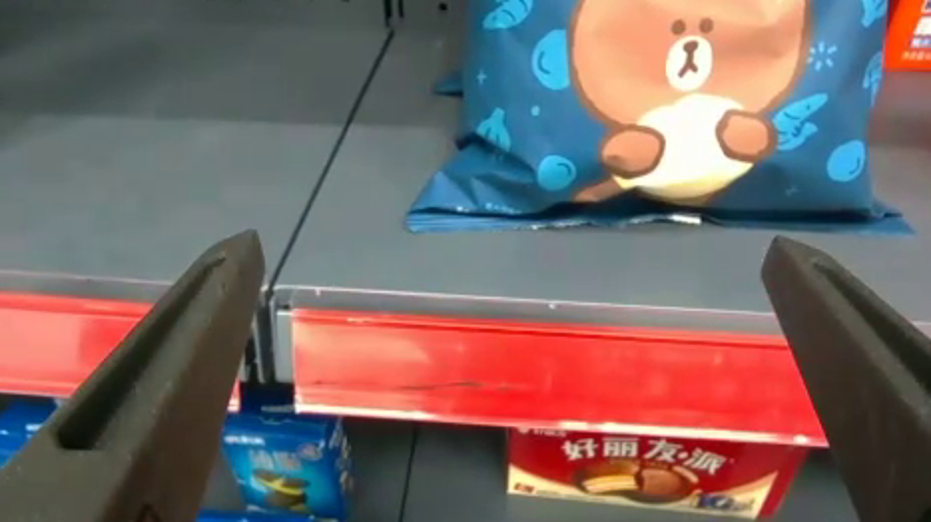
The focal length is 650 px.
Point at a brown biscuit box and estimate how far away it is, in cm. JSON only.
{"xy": [688, 475], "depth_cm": 61.8}
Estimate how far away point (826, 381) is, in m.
0.101
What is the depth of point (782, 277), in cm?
11.7
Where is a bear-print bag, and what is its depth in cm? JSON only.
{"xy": [670, 74], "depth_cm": 24.7}
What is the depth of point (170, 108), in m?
0.371
